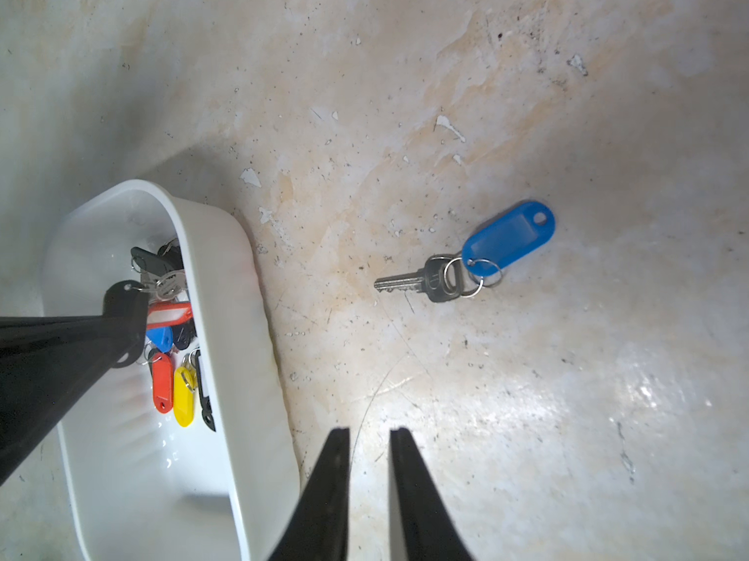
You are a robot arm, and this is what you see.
I need to line up with the blue tag at [520, 231]. How far sideways? [cm] Use signs: + is right.
8.2
in my own camera frame should I move up or down so I'm pointing straight at the blue tag at [520, 231]
up
What's the distance between the gripper's fingertips and the yellow-tagged key? [cm]
21.6
Tell me how much farther the gripper must advance to line up with the blue tag at [520, 231]. [cm]
9.4
